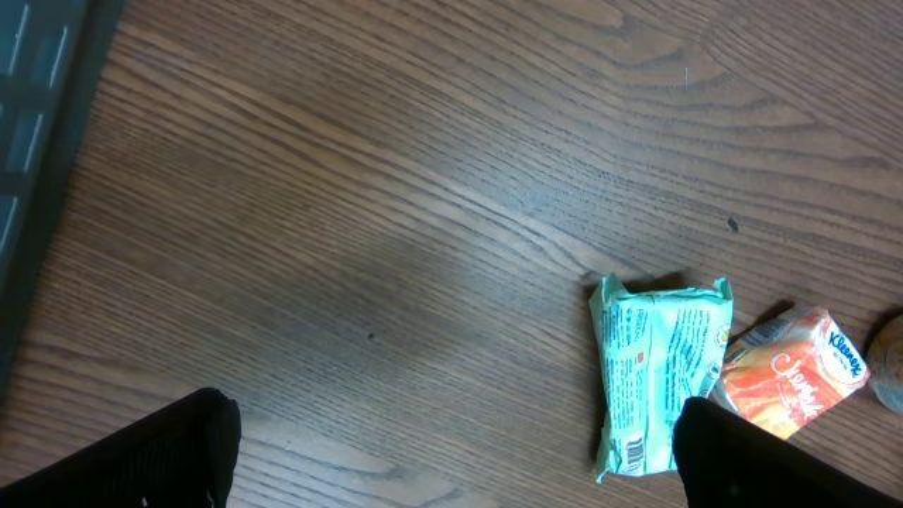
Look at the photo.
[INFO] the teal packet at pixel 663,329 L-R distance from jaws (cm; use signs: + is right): 10.8
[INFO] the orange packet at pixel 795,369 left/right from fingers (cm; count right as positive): 18.7
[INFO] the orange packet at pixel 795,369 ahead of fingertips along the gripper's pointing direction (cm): 12.5
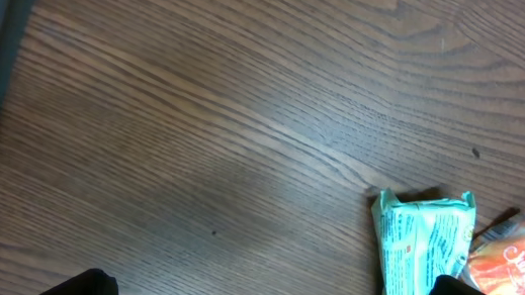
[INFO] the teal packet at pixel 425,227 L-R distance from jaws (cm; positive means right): 11.0
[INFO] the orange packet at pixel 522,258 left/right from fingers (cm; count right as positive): 19.0
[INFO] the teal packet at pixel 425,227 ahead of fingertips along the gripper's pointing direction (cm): 12.1
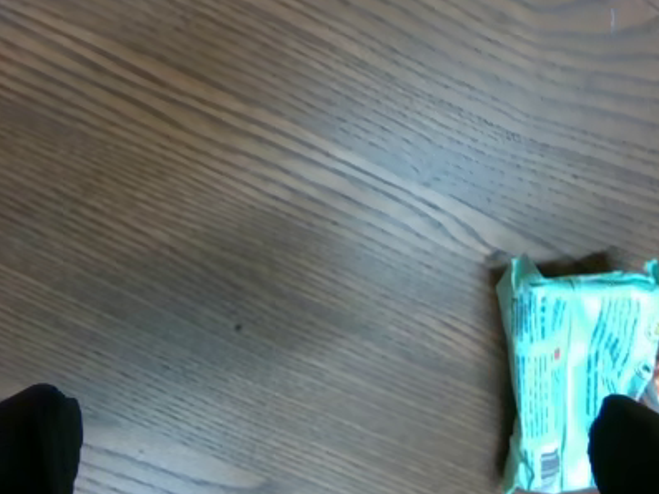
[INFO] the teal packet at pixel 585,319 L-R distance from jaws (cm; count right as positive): 11.4
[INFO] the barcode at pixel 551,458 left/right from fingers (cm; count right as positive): 10.4
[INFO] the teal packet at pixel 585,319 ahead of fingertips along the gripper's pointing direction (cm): 12.6
